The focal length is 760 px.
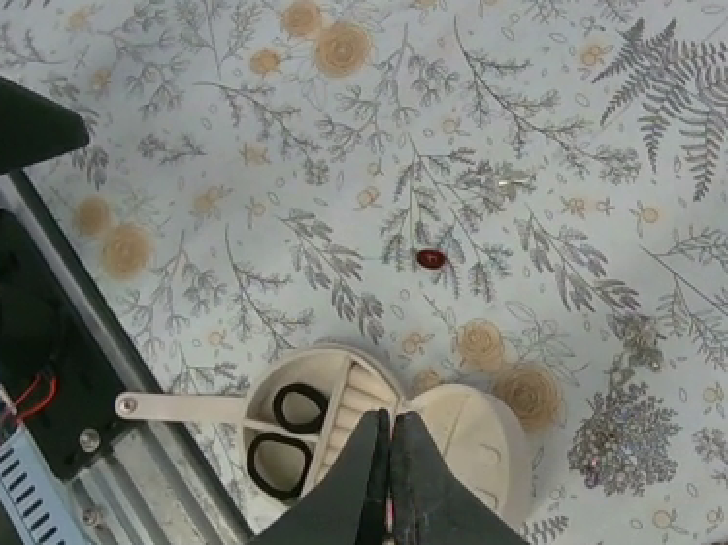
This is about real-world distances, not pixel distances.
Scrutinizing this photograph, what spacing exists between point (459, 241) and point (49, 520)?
12.88 inches

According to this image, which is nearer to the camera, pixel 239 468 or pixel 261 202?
pixel 239 468

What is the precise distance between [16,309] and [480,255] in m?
0.292

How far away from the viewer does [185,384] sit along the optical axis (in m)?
0.498

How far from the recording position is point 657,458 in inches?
15.81

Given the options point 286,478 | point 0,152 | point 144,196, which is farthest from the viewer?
point 144,196

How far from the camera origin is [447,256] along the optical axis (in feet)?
1.523

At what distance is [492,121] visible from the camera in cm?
47.7

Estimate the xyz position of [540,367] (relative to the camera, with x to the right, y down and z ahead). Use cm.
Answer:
(10.2, 5.5, 43.2)

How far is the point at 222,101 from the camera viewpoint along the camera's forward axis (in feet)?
1.773

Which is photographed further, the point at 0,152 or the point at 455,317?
the point at 455,317

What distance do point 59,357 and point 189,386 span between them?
0.095 meters

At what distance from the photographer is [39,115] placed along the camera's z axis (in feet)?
0.981

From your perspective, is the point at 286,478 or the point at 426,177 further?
the point at 426,177

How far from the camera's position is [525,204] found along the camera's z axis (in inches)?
18.02

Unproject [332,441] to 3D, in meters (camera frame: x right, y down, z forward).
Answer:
(-0.017, 0.096, 0.426)

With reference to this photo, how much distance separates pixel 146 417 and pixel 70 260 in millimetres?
134

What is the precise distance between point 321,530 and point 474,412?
31.3 cm

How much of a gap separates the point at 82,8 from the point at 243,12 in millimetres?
138

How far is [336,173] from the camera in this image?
501 mm

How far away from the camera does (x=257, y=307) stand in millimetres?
495

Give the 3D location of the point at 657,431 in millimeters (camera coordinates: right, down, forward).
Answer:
(161, 87, 405)

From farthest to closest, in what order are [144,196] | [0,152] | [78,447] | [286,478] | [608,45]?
1. [144,196]
2. [78,447]
3. [608,45]
4. [286,478]
5. [0,152]
